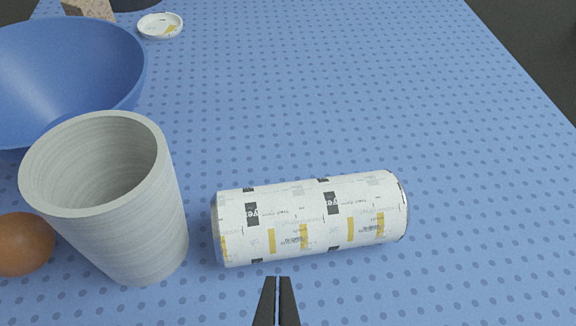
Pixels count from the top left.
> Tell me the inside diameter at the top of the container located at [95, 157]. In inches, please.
2.5
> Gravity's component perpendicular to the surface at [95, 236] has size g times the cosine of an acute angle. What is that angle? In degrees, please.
88
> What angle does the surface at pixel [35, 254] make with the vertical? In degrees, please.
13
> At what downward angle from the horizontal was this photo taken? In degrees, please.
51
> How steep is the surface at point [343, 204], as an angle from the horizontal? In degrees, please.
19
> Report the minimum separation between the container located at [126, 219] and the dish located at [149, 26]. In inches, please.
9.2
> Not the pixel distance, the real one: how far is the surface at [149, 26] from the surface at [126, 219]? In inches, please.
13.6
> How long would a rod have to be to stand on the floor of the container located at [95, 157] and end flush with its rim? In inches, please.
4.0
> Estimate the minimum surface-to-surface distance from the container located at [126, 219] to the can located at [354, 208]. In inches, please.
0.7
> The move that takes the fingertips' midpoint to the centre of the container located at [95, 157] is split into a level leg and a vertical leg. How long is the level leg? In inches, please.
4.5
